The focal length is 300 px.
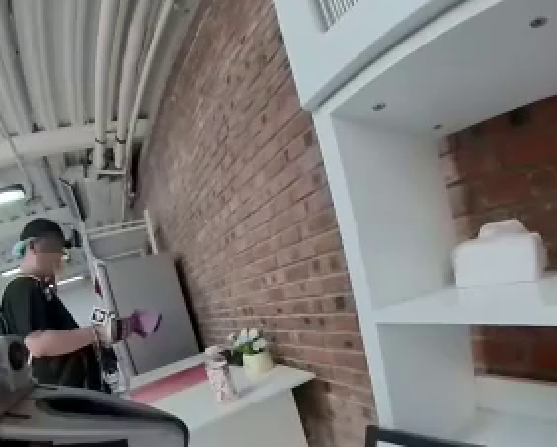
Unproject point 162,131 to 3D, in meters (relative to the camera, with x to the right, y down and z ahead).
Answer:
(-0.843, -0.702, 2.283)

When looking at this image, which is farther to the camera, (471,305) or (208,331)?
(208,331)

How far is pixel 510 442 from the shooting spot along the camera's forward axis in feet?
0.873

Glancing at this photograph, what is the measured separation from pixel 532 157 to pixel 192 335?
223.2 centimetres

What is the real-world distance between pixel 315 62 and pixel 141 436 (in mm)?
381

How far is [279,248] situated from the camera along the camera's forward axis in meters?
1.072

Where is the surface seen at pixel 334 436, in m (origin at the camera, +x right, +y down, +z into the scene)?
(0.196, 0.770, 0.890)

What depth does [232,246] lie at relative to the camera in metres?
1.428

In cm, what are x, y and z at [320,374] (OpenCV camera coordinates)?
(14.2, 51.8, 93.6)

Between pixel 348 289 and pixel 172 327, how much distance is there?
170.9cm

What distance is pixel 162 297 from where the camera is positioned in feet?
6.955

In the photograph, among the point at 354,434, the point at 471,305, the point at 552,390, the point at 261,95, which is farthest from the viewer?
the point at 261,95

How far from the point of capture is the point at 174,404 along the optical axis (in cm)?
93.0

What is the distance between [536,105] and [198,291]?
202.2cm

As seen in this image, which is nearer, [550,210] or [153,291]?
[550,210]

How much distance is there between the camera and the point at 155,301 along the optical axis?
208.0cm

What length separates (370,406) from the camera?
0.733 m

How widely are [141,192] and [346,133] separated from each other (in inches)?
136.88

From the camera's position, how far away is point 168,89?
6.701 ft

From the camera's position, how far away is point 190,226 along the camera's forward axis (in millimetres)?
1947

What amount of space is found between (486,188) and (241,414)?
2.819ft

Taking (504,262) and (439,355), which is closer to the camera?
(504,262)

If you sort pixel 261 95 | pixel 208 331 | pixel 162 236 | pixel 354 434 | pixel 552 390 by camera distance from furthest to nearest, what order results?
pixel 162 236, pixel 208 331, pixel 261 95, pixel 354 434, pixel 552 390
